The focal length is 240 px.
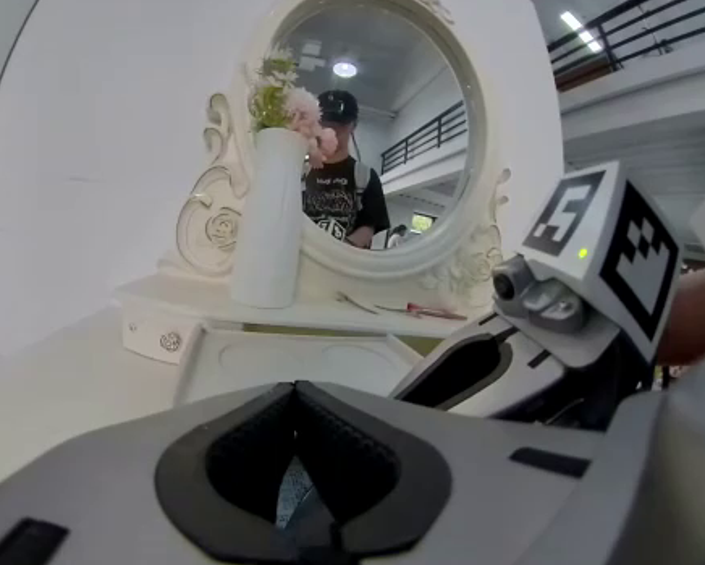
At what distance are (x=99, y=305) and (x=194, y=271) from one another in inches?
9.28

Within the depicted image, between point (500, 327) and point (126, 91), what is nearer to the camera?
point (500, 327)

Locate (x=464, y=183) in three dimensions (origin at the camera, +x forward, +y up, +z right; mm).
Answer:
(488, 201, 242)

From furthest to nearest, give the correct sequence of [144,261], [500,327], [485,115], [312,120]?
[485,115] > [144,261] > [312,120] > [500,327]

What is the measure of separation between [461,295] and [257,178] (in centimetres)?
44.4

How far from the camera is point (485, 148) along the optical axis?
462 millimetres

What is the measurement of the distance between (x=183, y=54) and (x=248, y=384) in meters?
0.553

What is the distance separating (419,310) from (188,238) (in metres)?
0.417

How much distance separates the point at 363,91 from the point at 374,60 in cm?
8.3

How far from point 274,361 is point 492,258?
50.2 cm

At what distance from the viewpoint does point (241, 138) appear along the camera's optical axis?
312mm

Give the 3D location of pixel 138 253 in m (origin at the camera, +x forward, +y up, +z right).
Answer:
(0.318, 0.048, -0.368)

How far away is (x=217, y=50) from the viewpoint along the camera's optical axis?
0.282 metres

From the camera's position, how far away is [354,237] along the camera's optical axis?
46.6 cm

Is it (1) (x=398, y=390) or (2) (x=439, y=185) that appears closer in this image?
(1) (x=398, y=390)

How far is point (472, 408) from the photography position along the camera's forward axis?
112 millimetres

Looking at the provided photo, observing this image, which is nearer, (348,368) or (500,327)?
(500,327)

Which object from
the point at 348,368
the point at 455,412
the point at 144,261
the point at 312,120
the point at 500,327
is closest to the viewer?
the point at 455,412

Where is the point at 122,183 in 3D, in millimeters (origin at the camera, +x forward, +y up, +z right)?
(287, 176, -396)

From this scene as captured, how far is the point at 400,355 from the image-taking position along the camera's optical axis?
0.281m

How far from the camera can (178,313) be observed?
0.236m

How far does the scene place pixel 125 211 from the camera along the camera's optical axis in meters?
0.298

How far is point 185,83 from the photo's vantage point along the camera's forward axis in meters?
0.281
